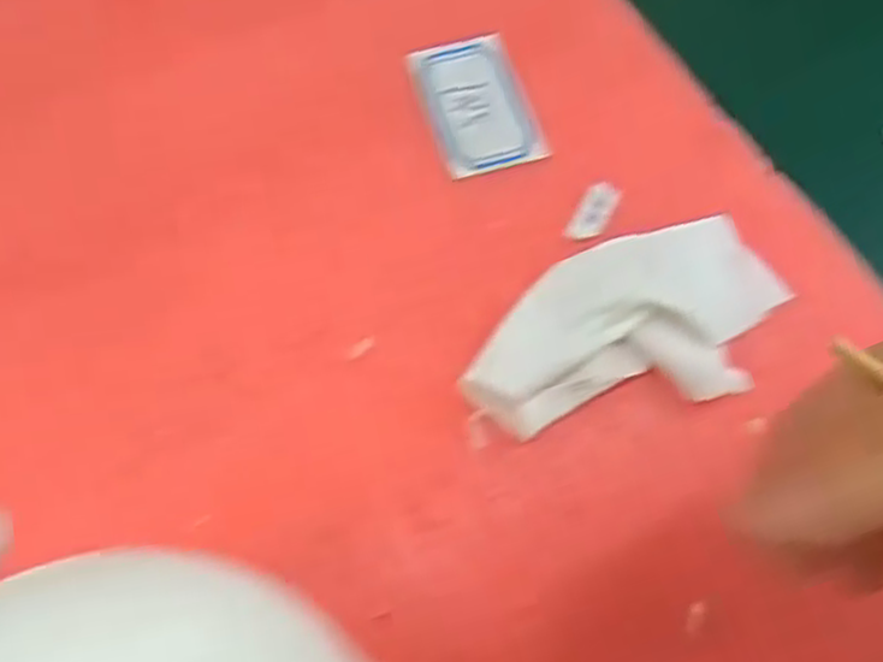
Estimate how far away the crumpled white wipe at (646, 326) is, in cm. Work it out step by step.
Opposite edges: (465, 370), (793, 295)
Actual size ≈ 8.5 cm
Apparent size = sqrt((793 - 465)^2 + (370 - 295)^2) = 336 px
Focal length ≈ 900 px
Depth = focal length * actual size / apparent size = 900 * 8.5 / 336 = 22.8 cm
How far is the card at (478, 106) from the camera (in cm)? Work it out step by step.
Opposite edges: (451, 43), (501, 169)
Actual size ≈ 4.0 cm
Apparent size = sqrt((501 - 451)^2 + (169 - 43)^2) = 136 px
Depth = focal length * actual size / apparent size = 900 * 4.0 / 136 = 26.5 cm
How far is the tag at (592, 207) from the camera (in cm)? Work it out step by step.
Opposite edges: (609, 182), (577, 241)
Actual size ≈ 1.8 cm
Apparent size = sqrt((609 - 577)^2 + (241 - 182)^2) = 67 px
Depth = focal length * actual size / apparent size = 900 * 1.8 / 67 = 24.2 cm
